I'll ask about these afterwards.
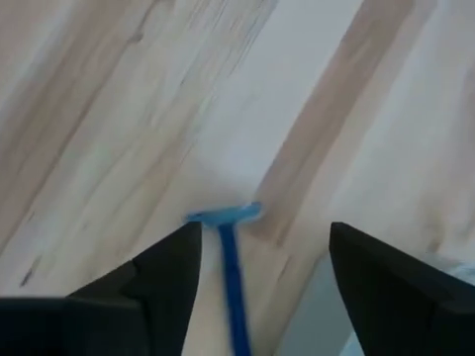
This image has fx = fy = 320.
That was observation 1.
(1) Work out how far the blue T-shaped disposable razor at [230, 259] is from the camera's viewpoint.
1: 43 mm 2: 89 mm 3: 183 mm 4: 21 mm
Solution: 3: 183 mm
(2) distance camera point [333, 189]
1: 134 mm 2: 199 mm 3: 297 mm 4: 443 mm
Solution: 2: 199 mm
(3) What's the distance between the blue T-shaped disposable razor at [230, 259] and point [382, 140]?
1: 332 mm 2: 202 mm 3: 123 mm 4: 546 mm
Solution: 3: 123 mm
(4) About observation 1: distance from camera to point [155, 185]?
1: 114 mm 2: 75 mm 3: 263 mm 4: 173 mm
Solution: 4: 173 mm
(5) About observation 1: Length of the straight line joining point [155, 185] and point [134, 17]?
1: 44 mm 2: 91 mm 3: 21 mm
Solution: 2: 91 mm
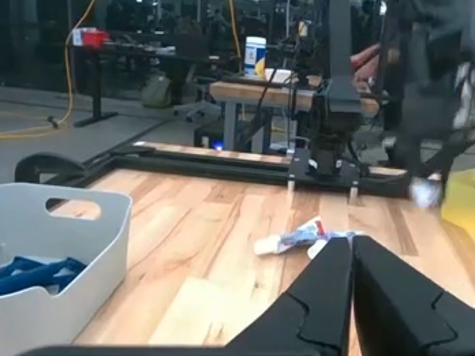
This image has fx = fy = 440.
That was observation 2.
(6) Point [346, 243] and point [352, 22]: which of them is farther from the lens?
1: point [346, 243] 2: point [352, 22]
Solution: 2: point [352, 22]
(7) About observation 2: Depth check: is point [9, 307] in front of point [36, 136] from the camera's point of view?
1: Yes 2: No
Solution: 1: Yes
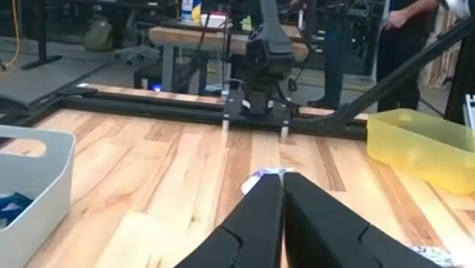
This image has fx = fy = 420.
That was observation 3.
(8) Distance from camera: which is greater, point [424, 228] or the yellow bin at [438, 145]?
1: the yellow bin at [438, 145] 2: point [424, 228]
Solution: 1: the yellow bin at [438, 145]
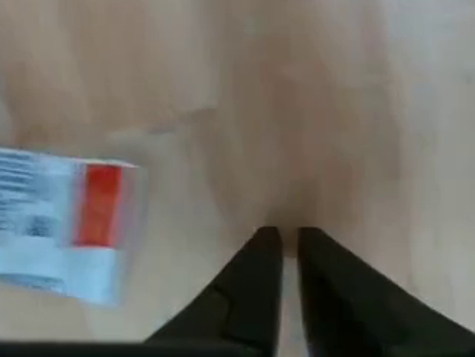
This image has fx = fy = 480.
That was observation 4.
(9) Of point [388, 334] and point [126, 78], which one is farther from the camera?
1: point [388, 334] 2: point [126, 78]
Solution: 2: point [126, 78]
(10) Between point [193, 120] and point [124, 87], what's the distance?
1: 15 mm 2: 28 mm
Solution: 1: 15 mm
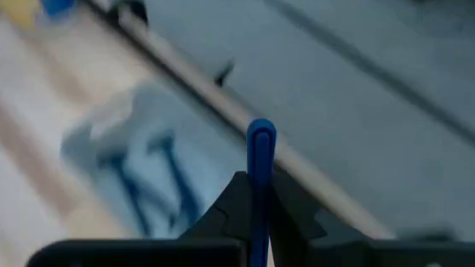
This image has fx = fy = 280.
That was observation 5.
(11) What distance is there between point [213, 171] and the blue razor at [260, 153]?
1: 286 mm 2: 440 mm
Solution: 1: 286 mm
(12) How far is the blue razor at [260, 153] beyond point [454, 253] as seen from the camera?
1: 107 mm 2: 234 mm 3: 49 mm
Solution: 3: 49 mm
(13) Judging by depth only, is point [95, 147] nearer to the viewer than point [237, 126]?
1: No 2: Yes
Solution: 2: Yes
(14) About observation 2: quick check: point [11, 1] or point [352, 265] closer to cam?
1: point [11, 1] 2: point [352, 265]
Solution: 2: point [352, 265]
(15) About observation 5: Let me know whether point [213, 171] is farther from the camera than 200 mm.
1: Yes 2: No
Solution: 1: Yes
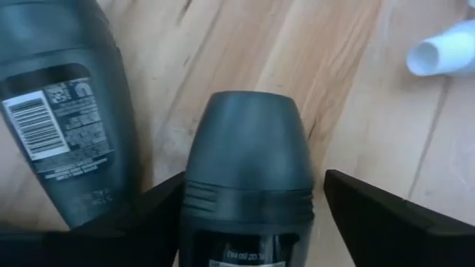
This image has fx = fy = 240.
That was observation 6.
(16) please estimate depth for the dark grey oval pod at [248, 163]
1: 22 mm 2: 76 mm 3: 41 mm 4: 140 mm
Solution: 2: 76 mm
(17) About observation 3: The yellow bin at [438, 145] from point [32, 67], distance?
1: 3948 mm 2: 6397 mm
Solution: 1: 3948 mm
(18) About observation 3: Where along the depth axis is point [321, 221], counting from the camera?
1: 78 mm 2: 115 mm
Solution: 1: 78 mm
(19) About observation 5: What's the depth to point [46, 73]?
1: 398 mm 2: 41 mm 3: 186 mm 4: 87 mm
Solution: 1: 398 mm
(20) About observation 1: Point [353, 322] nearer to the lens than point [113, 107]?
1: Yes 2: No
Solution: 1: Yes
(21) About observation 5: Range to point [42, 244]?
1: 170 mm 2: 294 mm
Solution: 2: 294 mm
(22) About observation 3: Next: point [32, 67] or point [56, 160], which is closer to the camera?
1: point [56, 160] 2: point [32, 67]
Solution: 1: point [56, 160]
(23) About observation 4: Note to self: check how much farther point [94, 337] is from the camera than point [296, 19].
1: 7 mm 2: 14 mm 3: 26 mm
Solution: 3: 26 mm
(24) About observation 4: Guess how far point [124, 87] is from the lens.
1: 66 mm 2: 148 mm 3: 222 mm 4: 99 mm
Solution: 4: 99 mm
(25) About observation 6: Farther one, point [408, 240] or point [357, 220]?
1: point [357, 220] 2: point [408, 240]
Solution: 1: point [357, 220]
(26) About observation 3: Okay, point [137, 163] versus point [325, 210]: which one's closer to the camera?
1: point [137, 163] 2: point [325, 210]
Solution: 2: point [325, 210]
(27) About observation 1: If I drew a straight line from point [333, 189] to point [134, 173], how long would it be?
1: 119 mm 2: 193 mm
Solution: 1: 119 mm
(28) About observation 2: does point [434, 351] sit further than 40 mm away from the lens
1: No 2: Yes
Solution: 2: Yes
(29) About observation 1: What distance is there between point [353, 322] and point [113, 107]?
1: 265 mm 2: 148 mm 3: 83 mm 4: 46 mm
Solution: 2: 148 mm
